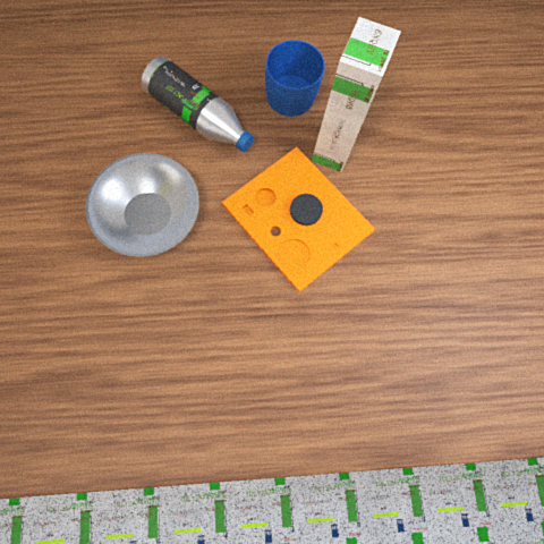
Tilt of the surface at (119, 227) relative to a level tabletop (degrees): 30
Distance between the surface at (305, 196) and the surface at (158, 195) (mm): 230
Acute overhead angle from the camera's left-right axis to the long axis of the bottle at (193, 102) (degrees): 39
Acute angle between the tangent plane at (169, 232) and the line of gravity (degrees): 58
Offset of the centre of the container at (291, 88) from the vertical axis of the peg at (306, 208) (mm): 217
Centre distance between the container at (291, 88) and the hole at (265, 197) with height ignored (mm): 199
